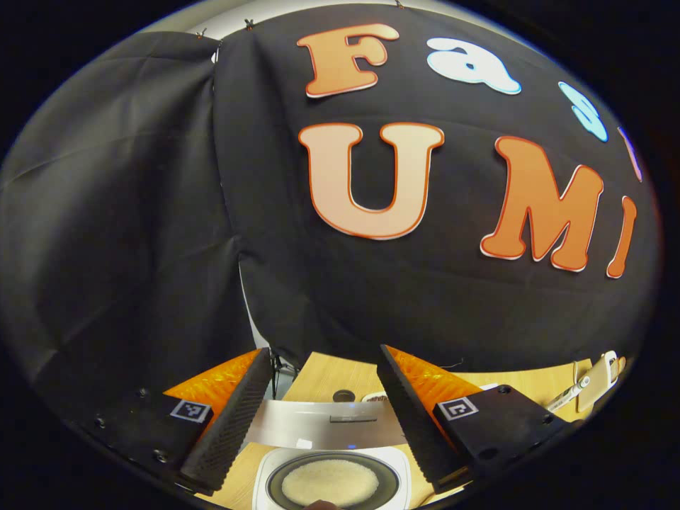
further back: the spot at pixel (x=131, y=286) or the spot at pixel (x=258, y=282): The spot at pixel (x=258, y=282)
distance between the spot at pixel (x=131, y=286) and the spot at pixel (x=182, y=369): 0.374 m
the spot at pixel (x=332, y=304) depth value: 0.688 m
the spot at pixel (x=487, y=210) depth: 0.408 m
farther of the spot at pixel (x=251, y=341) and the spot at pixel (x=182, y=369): The spot at pixel (x=251, y=341)
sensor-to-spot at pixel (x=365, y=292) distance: 0.615 m
